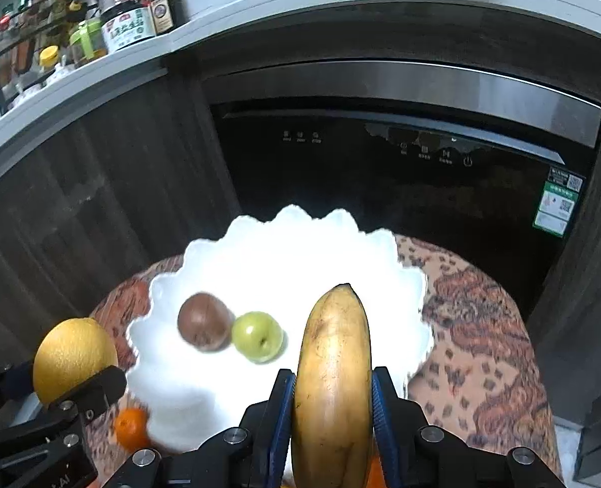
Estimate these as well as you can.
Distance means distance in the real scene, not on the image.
[INFO] the point at (x=332, y=186)–the point at (x=127, y=449) distance: 45 centimeters
[INFO] nearest to cam (the point at (x=380, y=420)|the point at (x=127, y=449)): The point at (x=380, y=420)
[INFO] larger camera distance the point at (x=500, y=336) or the point at (x=332, y=186): The point at (x=332, y=186)
[INFO] estimated depth of the point at (x=191, y=118): 56 centimeters
[INFO] Distance (the point at (x=191, y=118), the point at (x=476, y=427)): 65 centimeters
